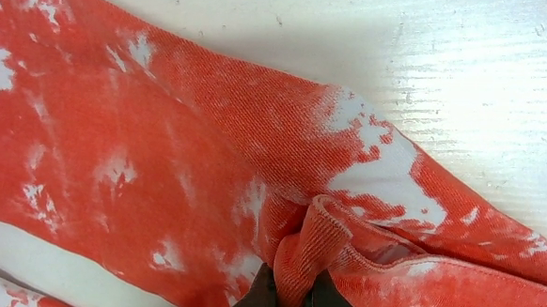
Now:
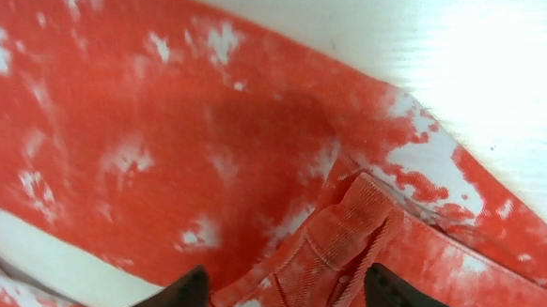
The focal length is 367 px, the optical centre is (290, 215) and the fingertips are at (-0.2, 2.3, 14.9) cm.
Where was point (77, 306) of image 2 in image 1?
[47, 298]
